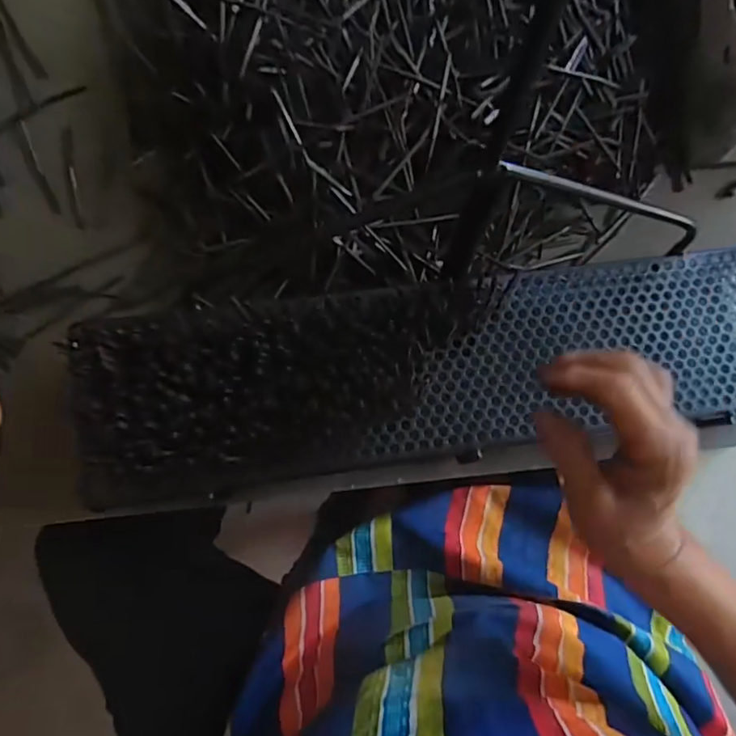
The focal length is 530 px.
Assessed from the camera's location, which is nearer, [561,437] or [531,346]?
[561,437]

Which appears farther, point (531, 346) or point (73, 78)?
point (73, 78)

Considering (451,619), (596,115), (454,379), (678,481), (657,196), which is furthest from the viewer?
(657,196)

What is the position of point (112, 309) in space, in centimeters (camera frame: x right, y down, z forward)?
(-23.8, -5.3, 52.9)

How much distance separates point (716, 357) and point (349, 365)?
12.43 inches

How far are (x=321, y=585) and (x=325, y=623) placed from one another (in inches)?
1.31

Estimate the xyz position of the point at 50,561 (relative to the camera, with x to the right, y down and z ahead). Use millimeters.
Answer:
(-303, 188, 522)

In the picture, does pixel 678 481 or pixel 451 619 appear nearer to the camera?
pixel 678 481

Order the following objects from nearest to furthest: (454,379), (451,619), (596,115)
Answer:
(451,619) → (454,379) → (596,115)

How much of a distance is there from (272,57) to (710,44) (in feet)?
1.292

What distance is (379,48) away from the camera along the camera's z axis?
1.555ft

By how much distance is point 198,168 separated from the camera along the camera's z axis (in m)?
0.497

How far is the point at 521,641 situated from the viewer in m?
0.357

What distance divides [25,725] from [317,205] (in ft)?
3.556

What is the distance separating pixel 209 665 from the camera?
504 millimetres

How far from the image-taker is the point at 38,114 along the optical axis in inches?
21.59

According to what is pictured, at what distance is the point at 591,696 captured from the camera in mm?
311

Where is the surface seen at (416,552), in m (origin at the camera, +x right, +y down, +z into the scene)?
(0.046, 0.172, 0.478)

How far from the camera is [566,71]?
0.465 meters

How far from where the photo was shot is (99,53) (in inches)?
22.00

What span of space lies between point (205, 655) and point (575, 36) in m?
0.658

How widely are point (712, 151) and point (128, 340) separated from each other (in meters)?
0.568

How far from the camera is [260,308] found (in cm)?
51.2
